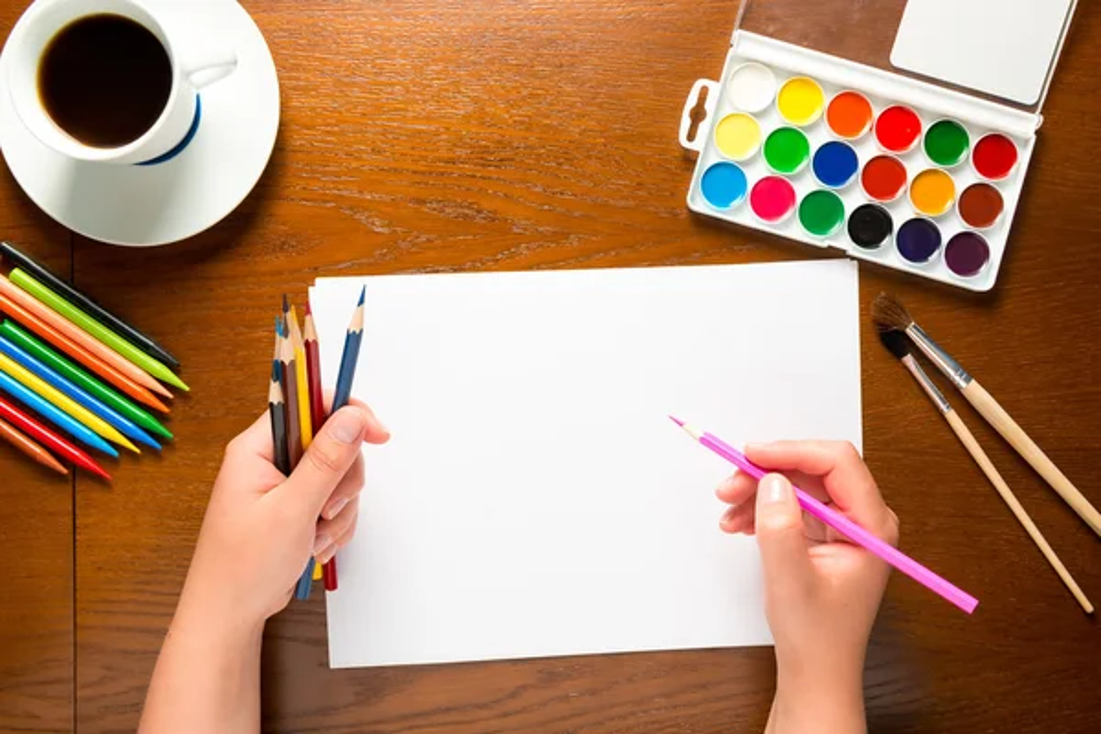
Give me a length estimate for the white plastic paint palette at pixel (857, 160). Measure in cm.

I make the white plastic paint palette at pixel (857, 160) about 19.1 cm.

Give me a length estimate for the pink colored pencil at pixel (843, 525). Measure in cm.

I make the pink colored pencil at pixel (843, 525) about 18.2 cm.

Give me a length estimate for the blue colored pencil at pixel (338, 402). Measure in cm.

I make the blue colored pencil at pixel (338, 402) about 15.3 cm.

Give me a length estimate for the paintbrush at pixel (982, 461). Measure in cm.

I make the paintbrush at pixel (982, 461) about 19.3 cm.

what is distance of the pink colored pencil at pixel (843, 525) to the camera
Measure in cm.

Approximately 81.2 cm.

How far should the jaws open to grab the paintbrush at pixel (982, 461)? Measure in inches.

0.2 in, roughly.

